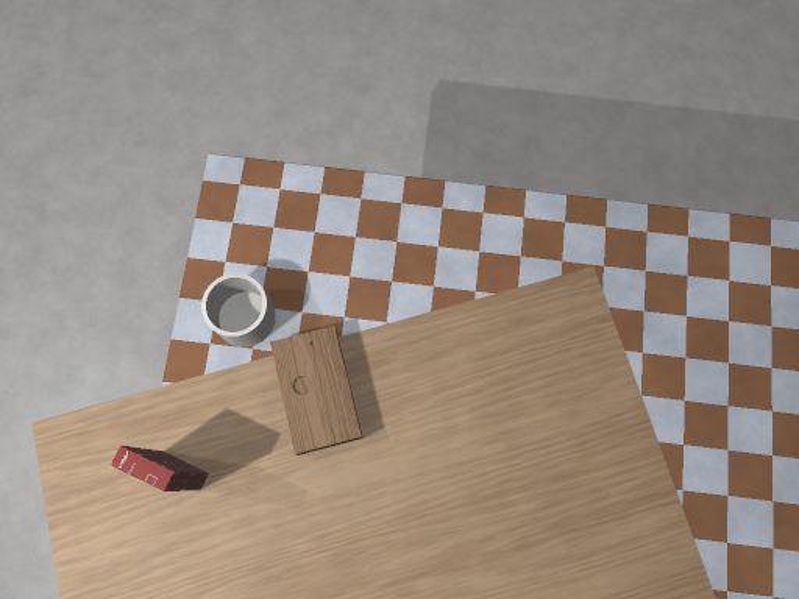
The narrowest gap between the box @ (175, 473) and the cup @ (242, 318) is 13.6 centimeters.
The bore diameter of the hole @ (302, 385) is 2.1 centimeters.
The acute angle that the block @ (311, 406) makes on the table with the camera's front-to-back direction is 17 degrees.
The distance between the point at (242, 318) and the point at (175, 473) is 21.4 centimeters.
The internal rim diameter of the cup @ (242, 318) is 6.0 centimeters.
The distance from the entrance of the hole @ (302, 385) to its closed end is 0.4 centimeters.
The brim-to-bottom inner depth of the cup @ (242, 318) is 6.0 centimeters.
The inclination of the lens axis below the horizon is 76 degrees.
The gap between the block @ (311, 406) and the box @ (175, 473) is 9.8 centimeters.
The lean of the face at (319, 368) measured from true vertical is 90 degrees.
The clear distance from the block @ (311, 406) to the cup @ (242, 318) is 1.4 centimeters.
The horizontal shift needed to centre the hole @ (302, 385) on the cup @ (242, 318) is 10.9 centimeters.
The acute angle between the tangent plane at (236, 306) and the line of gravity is 89 degrees.
